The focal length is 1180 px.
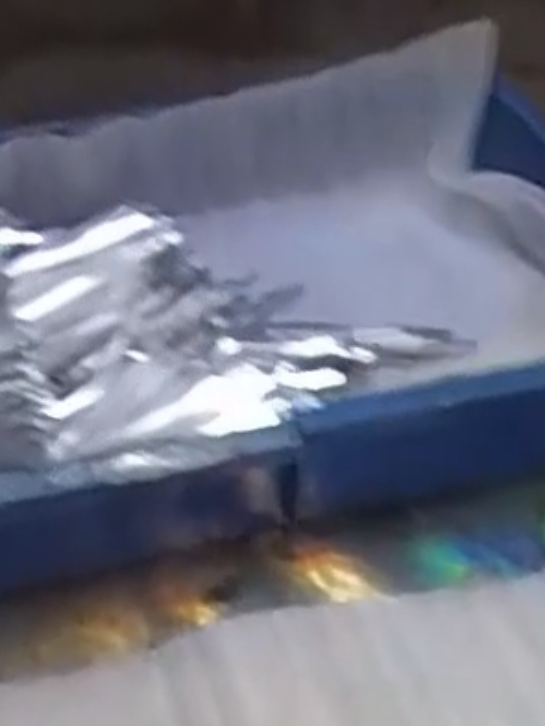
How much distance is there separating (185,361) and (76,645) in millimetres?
154

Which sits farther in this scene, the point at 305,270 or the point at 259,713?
the point at 305,270

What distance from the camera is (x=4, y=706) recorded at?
0.450 meters

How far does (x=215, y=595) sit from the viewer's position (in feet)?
1.638

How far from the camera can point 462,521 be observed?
0.539 meters

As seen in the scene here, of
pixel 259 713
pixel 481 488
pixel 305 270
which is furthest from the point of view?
pixel 305 270

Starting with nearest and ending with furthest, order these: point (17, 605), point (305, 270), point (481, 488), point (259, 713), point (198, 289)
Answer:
1. point (259, 713)
2. point (17, 605)
3. point (481, 488)
4. point (198, 289)
5. point (305, 270)

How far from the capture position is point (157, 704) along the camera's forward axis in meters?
0.444

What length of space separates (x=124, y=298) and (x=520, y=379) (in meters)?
0.220

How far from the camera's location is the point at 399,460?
0.516 m

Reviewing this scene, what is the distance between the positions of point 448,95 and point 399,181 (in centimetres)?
6.1

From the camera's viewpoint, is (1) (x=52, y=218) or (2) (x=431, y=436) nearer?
(2) (x=431, y=436)

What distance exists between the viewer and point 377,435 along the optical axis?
0.496 m

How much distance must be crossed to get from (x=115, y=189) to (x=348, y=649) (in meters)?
0.329

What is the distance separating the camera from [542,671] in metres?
0.459

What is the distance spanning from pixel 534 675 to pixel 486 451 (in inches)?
4.27

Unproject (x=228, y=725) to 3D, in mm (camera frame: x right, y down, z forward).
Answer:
(-17, 136, 435)

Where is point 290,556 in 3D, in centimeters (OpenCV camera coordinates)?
(0.8, 8.7, 52.2)

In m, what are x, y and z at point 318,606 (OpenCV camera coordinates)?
(0.019, 0.100, 0.479)

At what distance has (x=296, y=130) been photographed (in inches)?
28.22

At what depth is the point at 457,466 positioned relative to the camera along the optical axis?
0.530 m

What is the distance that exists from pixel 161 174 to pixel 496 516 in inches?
11.39

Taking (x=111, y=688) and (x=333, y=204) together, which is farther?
(x=333, y=204)
